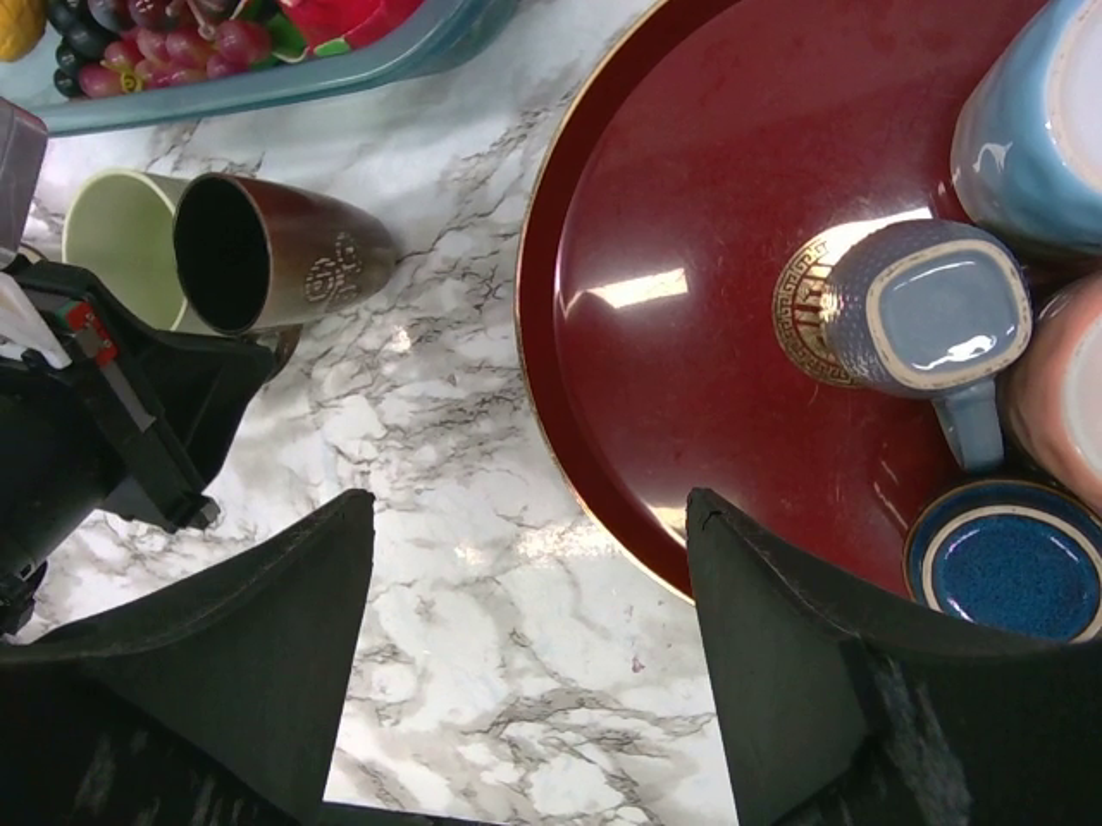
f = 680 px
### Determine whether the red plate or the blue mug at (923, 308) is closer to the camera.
the blue mug

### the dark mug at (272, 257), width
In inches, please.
2.3 inches

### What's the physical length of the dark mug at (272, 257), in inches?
4.0 inches

